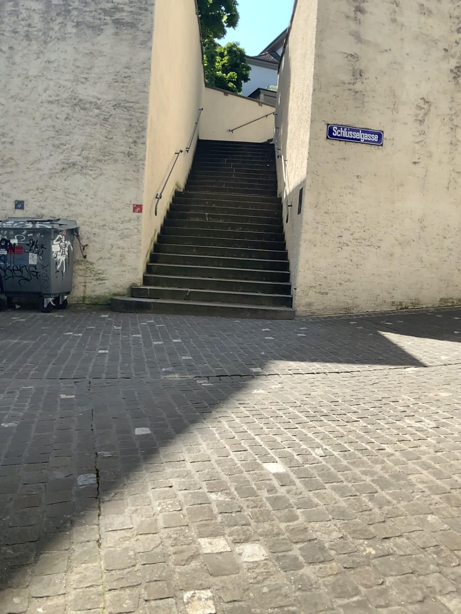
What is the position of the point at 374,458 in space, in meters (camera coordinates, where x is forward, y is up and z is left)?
(2.54, -0.76, -0.71)

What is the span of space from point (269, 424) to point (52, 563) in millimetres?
1611

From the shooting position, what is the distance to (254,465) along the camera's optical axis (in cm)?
240

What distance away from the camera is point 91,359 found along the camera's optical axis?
4.61 metres

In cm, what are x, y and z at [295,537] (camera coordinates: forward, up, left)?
(182, -83, -23)

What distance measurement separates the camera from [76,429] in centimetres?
278

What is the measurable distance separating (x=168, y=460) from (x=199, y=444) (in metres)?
0.27

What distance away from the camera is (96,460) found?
236cm

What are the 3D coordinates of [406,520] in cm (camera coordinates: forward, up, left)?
(197, -83, -67)

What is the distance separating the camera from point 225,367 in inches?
179

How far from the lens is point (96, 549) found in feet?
5.49

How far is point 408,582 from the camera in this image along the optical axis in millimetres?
1607

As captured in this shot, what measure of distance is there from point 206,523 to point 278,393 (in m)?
1.90

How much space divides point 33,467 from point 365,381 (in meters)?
2.68

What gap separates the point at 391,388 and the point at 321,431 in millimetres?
1204

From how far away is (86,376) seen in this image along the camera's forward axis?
401cm

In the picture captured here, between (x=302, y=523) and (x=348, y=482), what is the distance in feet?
1.43

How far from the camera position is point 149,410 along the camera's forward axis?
3.20 m
